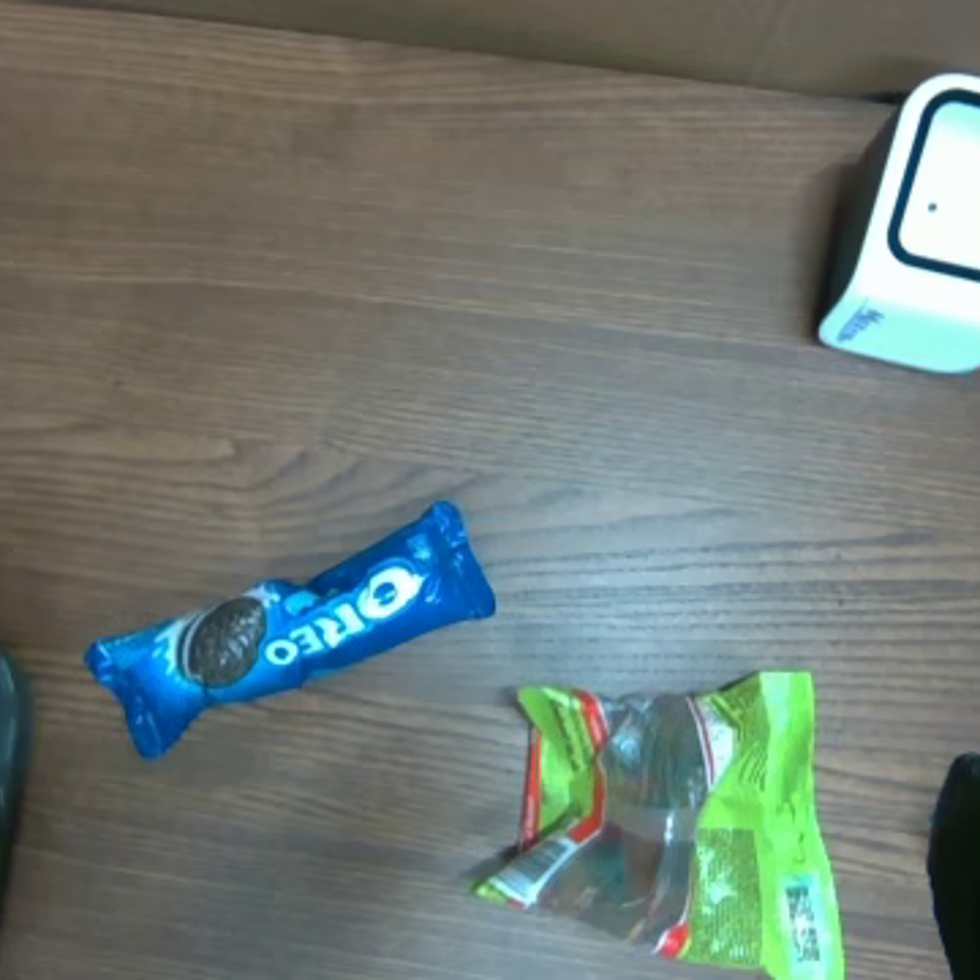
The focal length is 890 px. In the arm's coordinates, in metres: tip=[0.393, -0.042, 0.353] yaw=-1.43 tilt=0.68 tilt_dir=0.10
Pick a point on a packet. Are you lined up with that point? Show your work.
Packet: at (671, 853)
Where the gripper would land if lowered vertically: (426, 714)
Gap right in the picture ≈ 0.108 m
Gap up in the picture ≈ -0.057 m
Picture right, in the arm's axes = (cos(yaw), sin(yaw)) = (cos(-1.43), sin(-1.43)) = (0.140, -0.990)
Picture up, in the arm's axes = (-sin(yaw), cos(yaw)) = (0.990, 0.140)
Move = gap right × picture right + gap up × picture up = 0.108 × (0.140, -0.990) + (-0.057) × (0.990, 0.140) = (-0.041, -0.115) m
Target = tip + move = (0.393, -0.042) + (-0.041, -0.115) = (0.352, -0.157) m
Length of the move = √((-0.041)² + (-0.115)²) = 0.122 m
Lined up (within 0.02 m)? 0.122 ≥ 0.02, so no
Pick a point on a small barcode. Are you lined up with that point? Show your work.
Small barcode: at (543, 858)
Where the gripper would land if lowered vertically: (426, 714)
Gap right in the picture ≈ 0.054 m
Gap up in the picture ≈ -0.062 m
Picture right, in the arm's axes = (cos(yaw), sin(yaw)) = (cos(-1.43), sin(-1.43)) = (0.140, -0.990)
Picture up, in the arm's axes = (-sin(yaw), cos(yaw)) = (0.990, 0.140)
Move = gap right × picture right + gap up × picture up = 0.054 × (0.140, -0.990) + (-0.062) × (0.990, 0.140) = (-0.054, -0.062) m
Target = tip + move = (0.393, -0.042) + (-0.054, -0.062) = (0.339, -0.104) m
Length of the move = √((-0.054)² + (-0.062)²) = 0.082 m
Lined up (within 0.02 m)? 0.082 ≥ 0.02, so no
